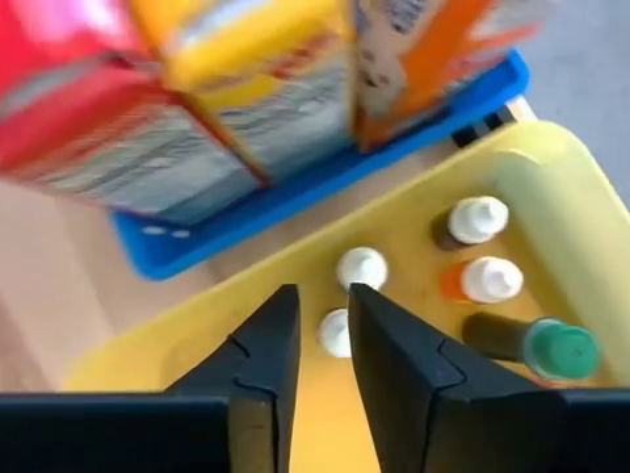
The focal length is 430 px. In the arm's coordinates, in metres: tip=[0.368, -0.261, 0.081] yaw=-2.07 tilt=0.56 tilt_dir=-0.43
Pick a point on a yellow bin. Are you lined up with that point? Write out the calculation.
Yellow bin: pixel (609, 224)
Spot straight below the gripper: (321, 312)
Offset right in the picture ≈ 0.091 m
Offset up in the picture ≈ 0.027 m
Picture right, in the arm's axes = (cos(yaw), sin(yaw)) = (cos(-2.07), sin(-2.07)) = (-0.479, -0.878)
Picture up, in the arm's axes = (-sin(yaw), cos(yaw)) = (0.878, -0.479)
Move = offset right * picture right + offset up * picture up = 0.091 * (-0.479, -0.878) + 0.027 * (0.878, -0.479) = (-0.020, -0.093) m
New position = tip + move = (0.368, -0.261) + (-0.020, -0.093) = (0.348, -0.354) m
Distance to move = sqrt((-0.020)^2 + (-0.093)^2) = 0.095 m
Lined up (within 0.02 m)? 0.095 >= 0.02, so no
